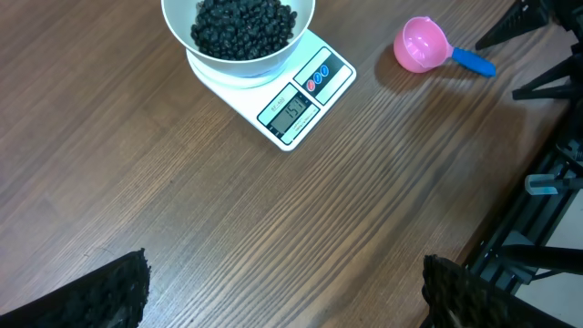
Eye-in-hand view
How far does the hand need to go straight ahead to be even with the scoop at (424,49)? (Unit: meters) 0.375 meters
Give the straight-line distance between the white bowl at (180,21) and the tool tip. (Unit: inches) 13.5 inches
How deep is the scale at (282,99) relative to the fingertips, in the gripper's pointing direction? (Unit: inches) 12.3 inches
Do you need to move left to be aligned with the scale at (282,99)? yes
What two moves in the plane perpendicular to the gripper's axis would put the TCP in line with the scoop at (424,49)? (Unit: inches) right by 7.3 inches and up by 1.4 inches
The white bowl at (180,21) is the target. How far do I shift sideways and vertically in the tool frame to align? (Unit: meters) left by 0.130 meters and up by 0.071 meters
